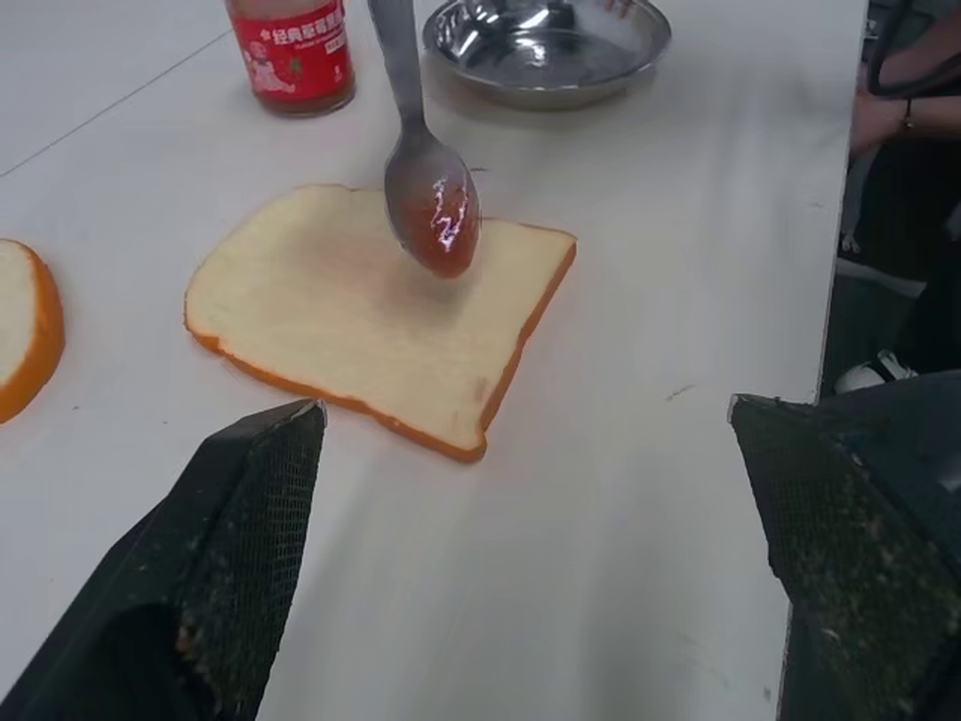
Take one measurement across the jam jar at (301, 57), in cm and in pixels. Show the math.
True span ≈ 5.6 cm
Edge pixels: (242, 57), (350, 57)
Span in the image = 350 - 242 = 108 px
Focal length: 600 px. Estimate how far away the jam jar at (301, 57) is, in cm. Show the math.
Depth = focal length * true span / span in the image = 600 * 5.6 / 108 = 31.1 cm
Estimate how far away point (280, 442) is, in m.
0.082
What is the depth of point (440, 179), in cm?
19.8
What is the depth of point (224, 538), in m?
0.064
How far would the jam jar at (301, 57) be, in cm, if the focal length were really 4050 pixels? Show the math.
Depth = focal length * true span / span in the image = 4050 * 5.6 / 108 = 210.0 cm
